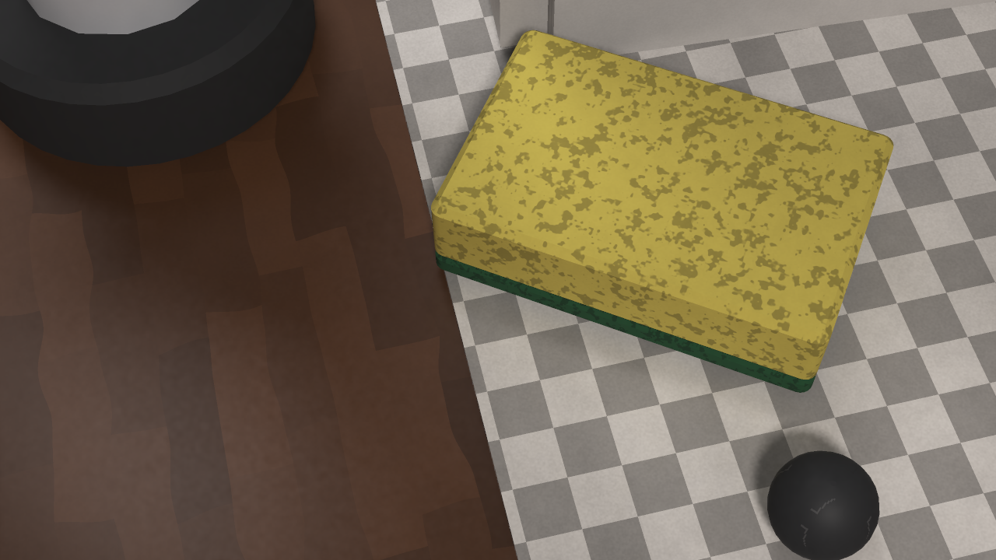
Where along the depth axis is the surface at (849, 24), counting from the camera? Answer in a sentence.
The surface at (849, 24) is at a depth of 41.5 centimetres.

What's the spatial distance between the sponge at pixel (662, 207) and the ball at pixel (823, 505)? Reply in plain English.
Straight-line distance, the sponge at pixel (662, 207) to the ball at pixel (823, 505): 8.5 centimetres.

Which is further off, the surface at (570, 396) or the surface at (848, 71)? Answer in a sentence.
Comparing the surface at (570, 396) with the surface at (848, 71), the object at greater depth is the surface at (848, 71).

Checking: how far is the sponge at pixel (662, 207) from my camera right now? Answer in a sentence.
The depth of the sponge at pixel (662, 207) is 34.7 centimetres.

